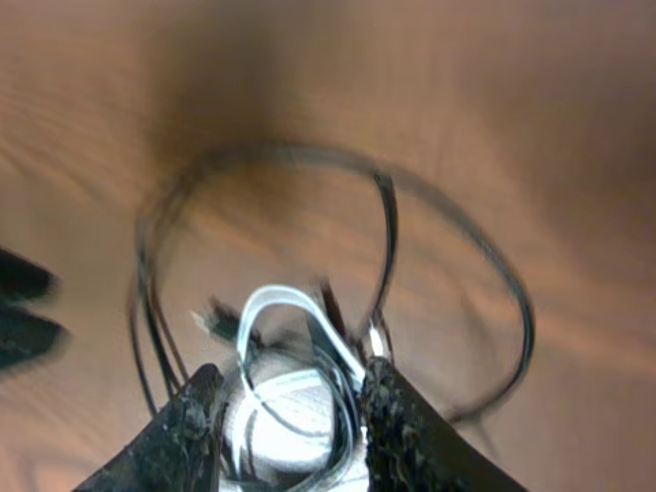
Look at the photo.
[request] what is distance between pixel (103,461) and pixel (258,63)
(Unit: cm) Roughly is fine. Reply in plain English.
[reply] The real-world distance between pixel (103,461) and pixel (258,63) is approximately 31 cm.
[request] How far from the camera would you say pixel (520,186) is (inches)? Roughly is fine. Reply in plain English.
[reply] Pixel (520,186) has a depth from the camera of 10 in.
